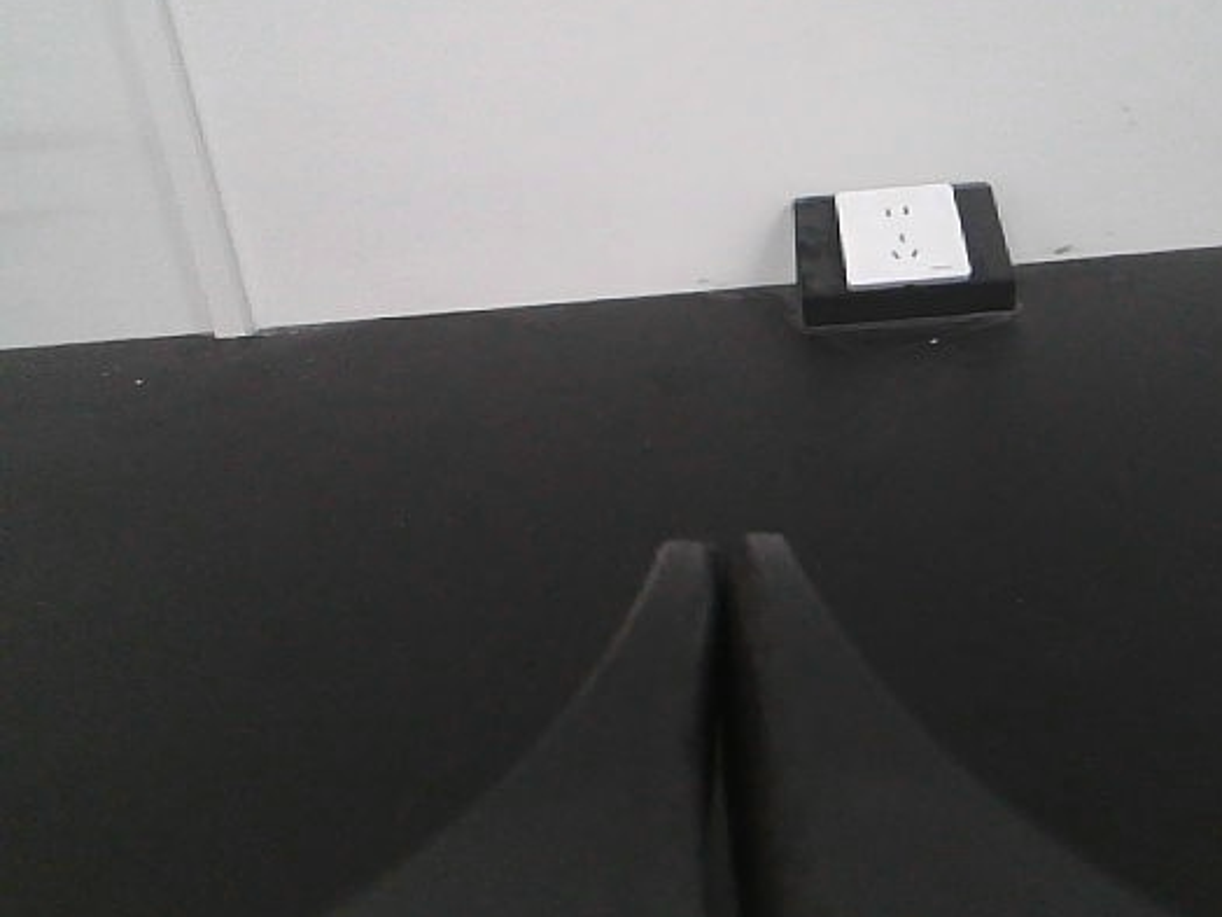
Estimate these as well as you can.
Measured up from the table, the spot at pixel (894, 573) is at 0 millimeters.
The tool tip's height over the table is 236 millimeters.
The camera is 310 millimeters above the table.
